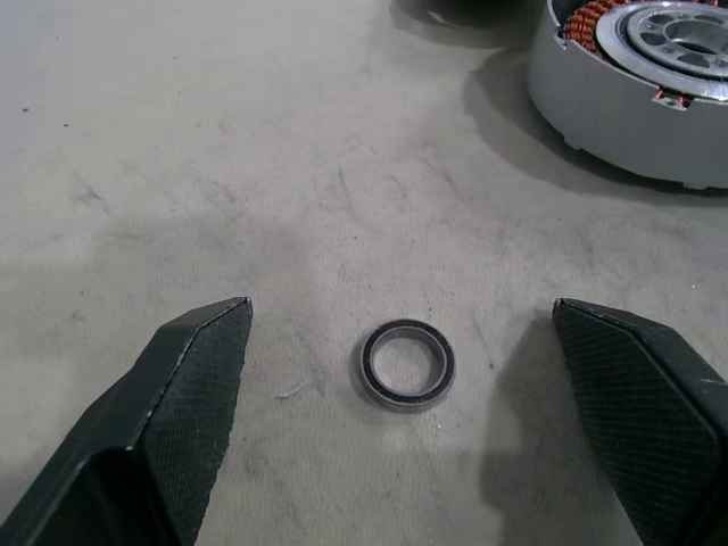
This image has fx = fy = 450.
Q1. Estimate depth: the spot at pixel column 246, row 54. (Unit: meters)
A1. That's 0.177 meters.

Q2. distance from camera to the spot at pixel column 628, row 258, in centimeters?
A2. Somewhere near 11.7 centimeters.

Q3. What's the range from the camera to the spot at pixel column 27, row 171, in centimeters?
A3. The depth is 13.7 centimeters.

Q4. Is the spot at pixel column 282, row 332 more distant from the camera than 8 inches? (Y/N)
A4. N

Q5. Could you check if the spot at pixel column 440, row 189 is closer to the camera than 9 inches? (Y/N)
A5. Y

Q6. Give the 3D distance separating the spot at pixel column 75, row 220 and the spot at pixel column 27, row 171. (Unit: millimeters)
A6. I'd say 31 millimeters.

